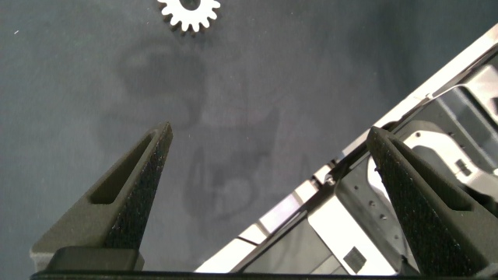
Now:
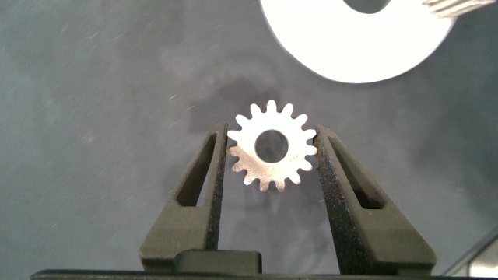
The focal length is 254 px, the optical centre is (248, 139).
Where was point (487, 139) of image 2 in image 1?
[399, 41]
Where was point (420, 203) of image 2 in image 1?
[349, 83]
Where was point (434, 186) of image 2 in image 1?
[360, 71]
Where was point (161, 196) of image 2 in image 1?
[139, 26]
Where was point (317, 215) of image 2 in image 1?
[273, 75]
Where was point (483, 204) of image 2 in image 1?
[388, 93]
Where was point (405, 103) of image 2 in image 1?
out of view
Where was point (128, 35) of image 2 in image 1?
out of view
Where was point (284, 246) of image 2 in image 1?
[243, 99]
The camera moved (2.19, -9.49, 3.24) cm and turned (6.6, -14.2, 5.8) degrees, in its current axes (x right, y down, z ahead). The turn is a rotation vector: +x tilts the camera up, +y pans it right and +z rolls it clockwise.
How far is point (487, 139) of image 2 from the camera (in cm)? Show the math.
Match in image 1: (399, 41)
Lens distortion: small
With the camera's turn undone = (399, 41) rotated by (-6.6, 14.2, -5.8) degrees = (479, 37)
Parallax in y = 37 - 139 = -102 px
Pixels from centre = 37 - 139 = -102 px
Depth = (focal length × move down - pixels from centre × move ahead) / parallax = (254 × (-9.49) - (-102) × 3.24) / (-102) = (-2410.46 - (-330.48)) / (-102) = -2079.98 / (-102) = 20.4 cm
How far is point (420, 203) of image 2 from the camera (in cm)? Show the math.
Match in image 1: (349, 83)
Lens distortion: small
With the camera's turn undone = (349, 83) rotated by (-6.6, 14.2, -5.8) degrees = (422, 93)
Parallax in y = 93 - 203 = -110 px
Pixels from centre = 93 - 139 = -46 px
Depth = (focal length × move down - pixels from centre × move ahead) / parallax = (254 × (-9.49) - (-46) × 3.24) / (-110) = (-2410.46 - (-149.04)) / (-110) = -2261.42 / (-110) = 20.6 cm
